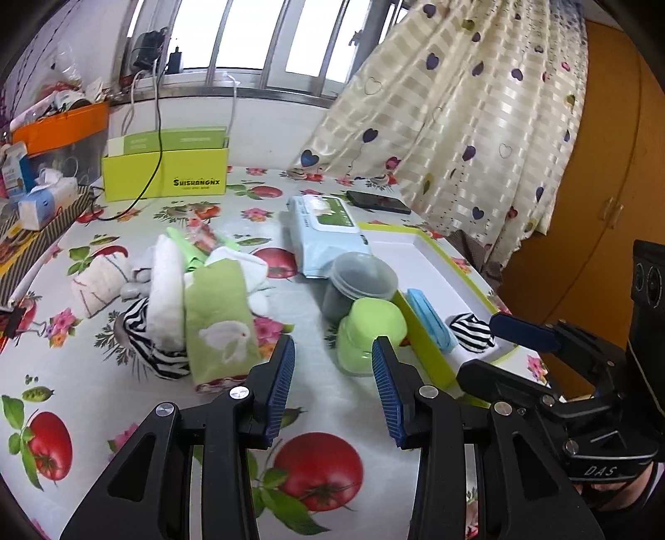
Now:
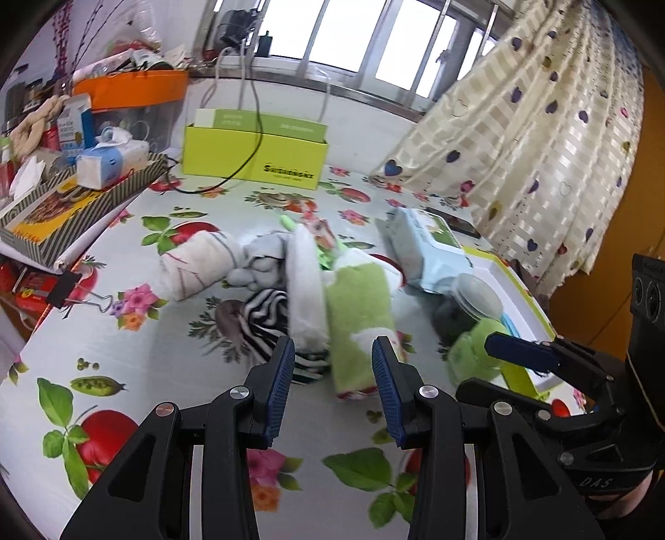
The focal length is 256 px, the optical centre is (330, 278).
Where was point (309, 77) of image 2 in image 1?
[217, 84]
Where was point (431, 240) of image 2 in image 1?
[315, 224]
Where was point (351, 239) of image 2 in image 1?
[246, 237]
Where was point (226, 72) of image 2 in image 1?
[141, 95]
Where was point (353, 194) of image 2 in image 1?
[265, 191]
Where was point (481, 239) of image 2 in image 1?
[411, 215]
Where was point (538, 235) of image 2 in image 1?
[482, 202]
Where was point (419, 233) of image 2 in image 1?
[304, 219]
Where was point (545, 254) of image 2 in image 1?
[494, 220]
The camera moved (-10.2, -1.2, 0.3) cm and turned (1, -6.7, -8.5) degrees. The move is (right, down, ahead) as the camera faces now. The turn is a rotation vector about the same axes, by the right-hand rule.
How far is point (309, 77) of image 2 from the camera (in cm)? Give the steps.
Match in image 1: (217, 84)
Lens distortion: too large to triangulate
Depth ≈ 48.6 cm
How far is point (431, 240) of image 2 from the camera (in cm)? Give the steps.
Match in image 1: (315, 224)
Lens distortion: too large to triangulate
Depth ≈ 30.5 cm
